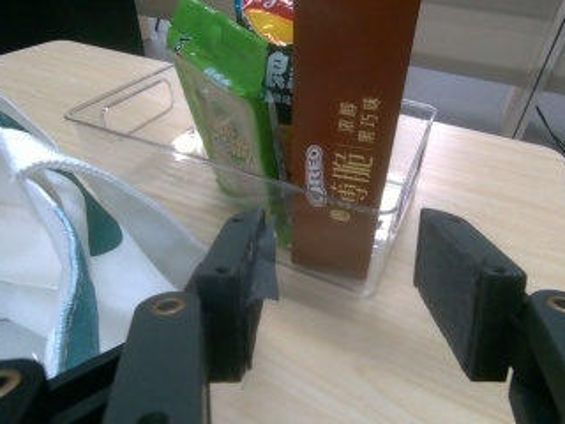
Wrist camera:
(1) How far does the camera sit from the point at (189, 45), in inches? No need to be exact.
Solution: 9 in
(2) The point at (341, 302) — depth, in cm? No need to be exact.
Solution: 26 cm
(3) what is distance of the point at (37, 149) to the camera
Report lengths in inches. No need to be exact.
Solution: 5 in
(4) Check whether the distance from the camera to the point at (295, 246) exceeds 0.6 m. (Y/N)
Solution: N
